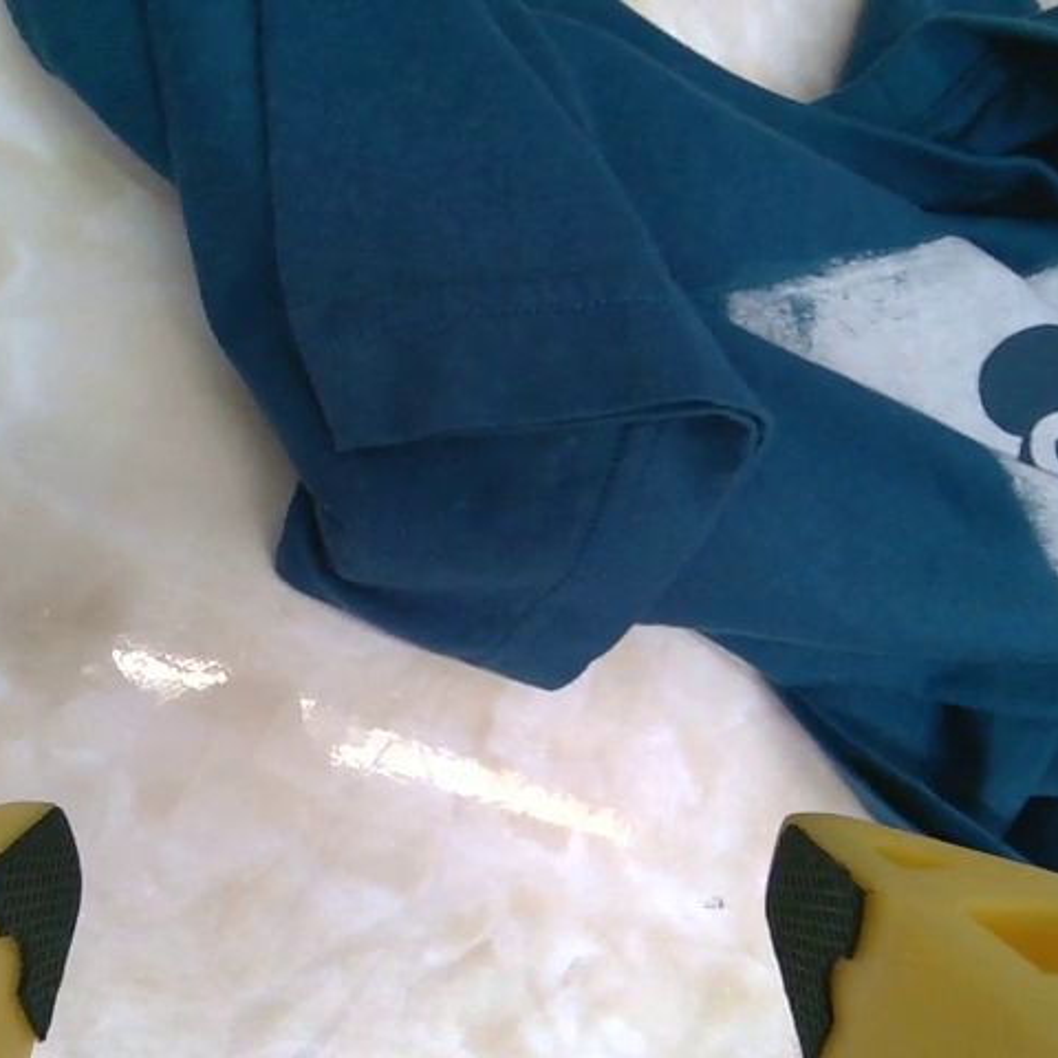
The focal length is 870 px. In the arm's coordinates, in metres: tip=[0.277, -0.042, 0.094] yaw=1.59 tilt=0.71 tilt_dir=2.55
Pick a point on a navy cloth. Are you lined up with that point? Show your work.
Navy cloth: pixel (613, 336)
Spot straight below the gripper: (233, 755)
Offset right in the picture ≈ 0.047 m
Offset up in the picture ≈ 0.073 m
Picture right, in the arm's axes = (cos(yaw), sin(yaw)) = (cos(1.59), sin(1.59)) = (-0.019, 1.000)
Picture up, in the arm's axes = (-sin(yaw), cos(yaw)) = (-1.000, -0.019)
Move = offset right * picture right + offset up * picture up = 0.047 * (-0.019, 1.000) + 0.073 * (-1.000, -0.019) = (-0.074, 0.046) m
Target = tip + move = (0.277, -0.042) + (-0.074, 0.046) = (0.203, 0.004) m
Length of the move = sqrt((-0.074)^2 + 0.046^2) = 0.087 m
Lined up (within 0.02 m)? 0.087 >= 0.02, so no
